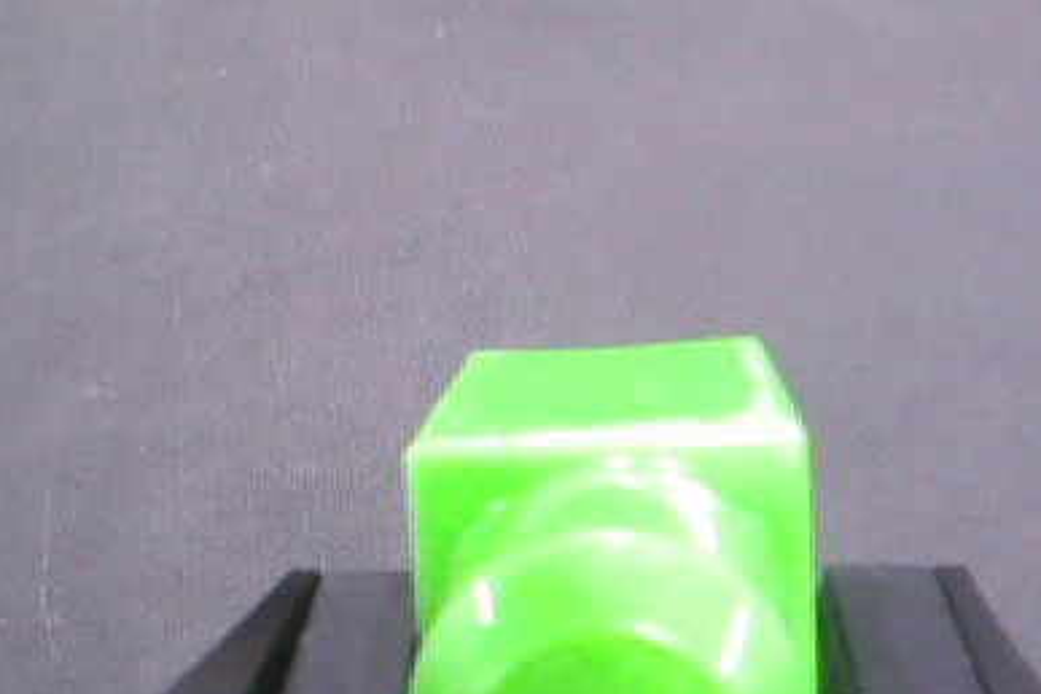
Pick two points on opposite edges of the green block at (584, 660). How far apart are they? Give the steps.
Actual span ≈ 2.9 cm
Opposite edges: (415, 660), (819, 660)
Apparent span = 819 − 415 = 404 px
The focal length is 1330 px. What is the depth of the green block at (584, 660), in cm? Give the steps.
Distance = focal length × actual span / apparent span = 1330 × 2.9 / 404 = 9.5 cm
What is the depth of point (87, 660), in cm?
45.1
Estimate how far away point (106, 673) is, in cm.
44.8
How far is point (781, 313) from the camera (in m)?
0.54
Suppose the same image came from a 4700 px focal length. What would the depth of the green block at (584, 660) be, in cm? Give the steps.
Distance = focal length × actual span / apparent span = 4700 × 2.9 / 404 = 33.7 cm
